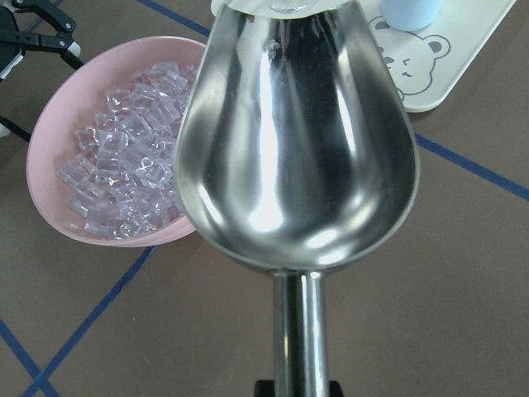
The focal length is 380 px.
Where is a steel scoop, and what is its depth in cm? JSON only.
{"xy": [296, 163], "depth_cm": 17.2}
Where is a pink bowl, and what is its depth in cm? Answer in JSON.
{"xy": [69, 112], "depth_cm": 37.2}
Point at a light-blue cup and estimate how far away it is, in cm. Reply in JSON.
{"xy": [408, 16], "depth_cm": 39.4}
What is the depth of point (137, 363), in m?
0.347
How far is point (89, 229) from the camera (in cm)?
32.8
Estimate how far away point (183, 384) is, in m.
0.332
